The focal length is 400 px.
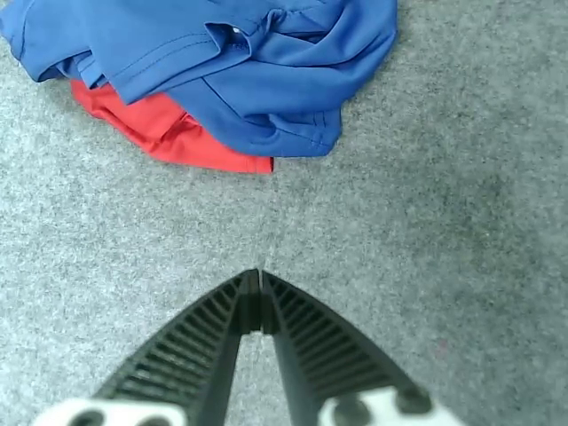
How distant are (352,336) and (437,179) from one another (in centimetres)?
20.0

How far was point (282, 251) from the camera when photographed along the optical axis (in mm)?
276

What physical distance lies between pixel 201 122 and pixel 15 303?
19.1 cm

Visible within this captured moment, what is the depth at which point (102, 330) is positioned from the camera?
11.14 inches

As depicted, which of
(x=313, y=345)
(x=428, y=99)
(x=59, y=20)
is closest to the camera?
(x=313, y=345)

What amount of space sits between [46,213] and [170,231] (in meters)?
0.094

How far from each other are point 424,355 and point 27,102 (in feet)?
1.105

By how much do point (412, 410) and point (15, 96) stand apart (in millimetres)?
345

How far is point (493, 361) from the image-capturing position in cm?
25.8

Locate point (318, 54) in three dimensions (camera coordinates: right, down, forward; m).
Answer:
(0.022, -0.095, 0.240)

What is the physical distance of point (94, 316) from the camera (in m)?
0.284

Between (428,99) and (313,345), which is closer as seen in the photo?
(313,345)

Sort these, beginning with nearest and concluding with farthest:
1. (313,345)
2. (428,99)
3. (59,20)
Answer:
(313,345)
(59,20)
(428,99)

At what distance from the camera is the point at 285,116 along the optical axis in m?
0.261

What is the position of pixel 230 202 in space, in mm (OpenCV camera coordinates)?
(-36, -8, 282)

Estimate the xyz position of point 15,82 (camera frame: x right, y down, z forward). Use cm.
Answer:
(-20.3, -10.0, 30.5)

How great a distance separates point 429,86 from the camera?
27.8 centimetres

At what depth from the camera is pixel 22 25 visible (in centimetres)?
25.5

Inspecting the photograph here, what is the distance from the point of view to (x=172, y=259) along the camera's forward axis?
0.282 metres

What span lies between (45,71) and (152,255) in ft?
0.462

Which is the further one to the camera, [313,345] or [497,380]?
[497,380]

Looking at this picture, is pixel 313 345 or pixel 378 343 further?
pixel 378 343

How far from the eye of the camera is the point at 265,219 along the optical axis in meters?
0.279
